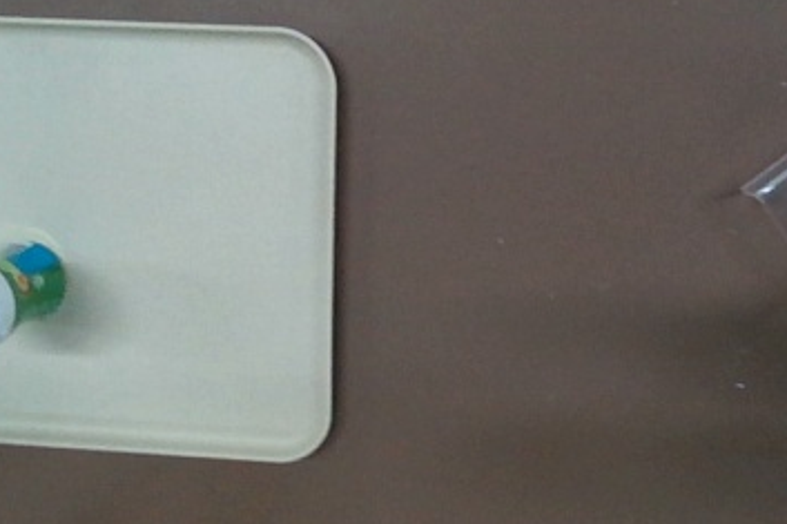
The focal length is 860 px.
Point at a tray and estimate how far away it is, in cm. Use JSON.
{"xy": [168, 166], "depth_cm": 52.2}
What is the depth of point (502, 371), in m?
0.541
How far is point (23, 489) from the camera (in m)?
0.577
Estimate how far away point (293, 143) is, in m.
0.514
